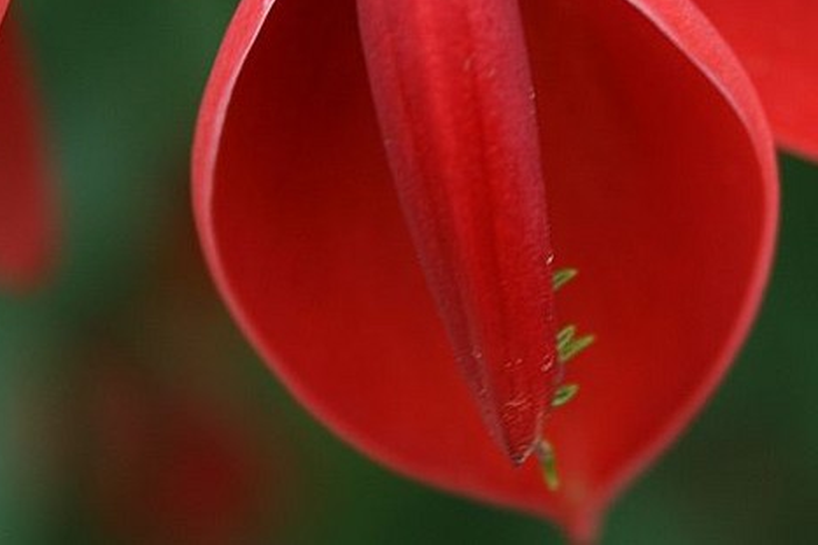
Prompt: is the spot at (232,190) further away than 28 cm from cam
Return a boolean.
Response: False

Prompt: How far away does the red petal near (606,195) sit from the point where this was shot? In centimeters, please.
Response: ~17.1 cm

Prompt: Estimate how far from the lens the spot at (687,347) is. In centimeters, please.
Response: ~17.0 cm

Prompt: What distance separates the spot at (412,121) from the camera? In centimeters, please.
Response: ~15.2 cm

Prompt: Estimate the camera's range to the spot at (592,134). In centimeters, please.
Response: ~16.9 cm

Prompt: Now find how far the spot at (232,190) is from the red petal near (606,195). In centimeters, please.
Response: ~2.1 cm

